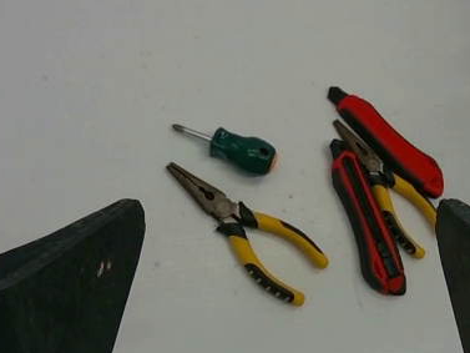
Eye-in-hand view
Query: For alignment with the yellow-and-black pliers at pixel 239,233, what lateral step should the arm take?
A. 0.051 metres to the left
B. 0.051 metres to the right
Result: A
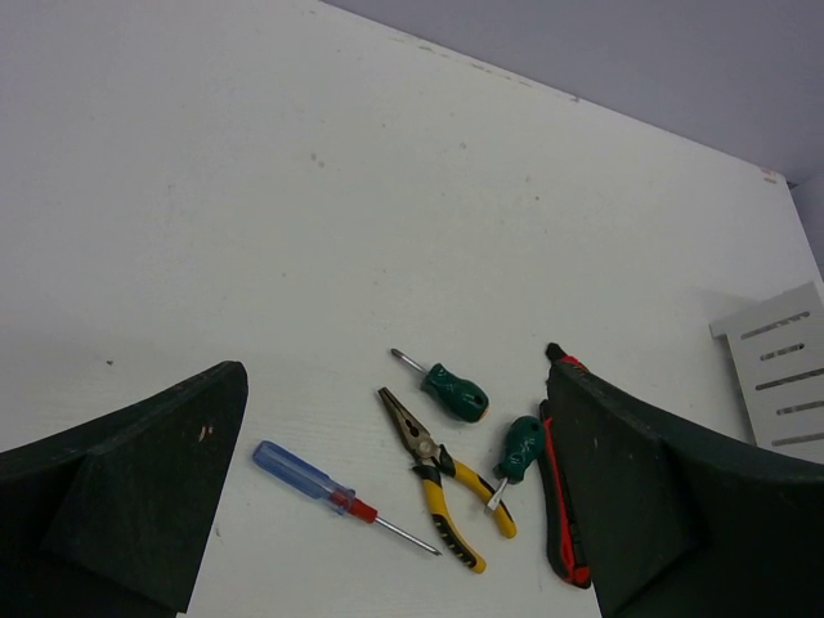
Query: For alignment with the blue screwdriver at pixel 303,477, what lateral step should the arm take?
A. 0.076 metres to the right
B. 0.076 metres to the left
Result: B
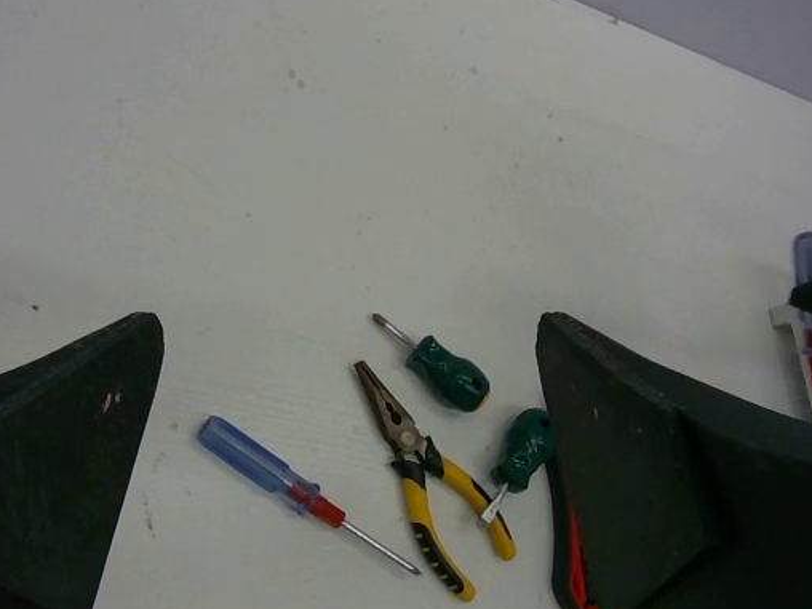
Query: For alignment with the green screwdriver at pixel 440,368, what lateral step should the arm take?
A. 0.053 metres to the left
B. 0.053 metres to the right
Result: B
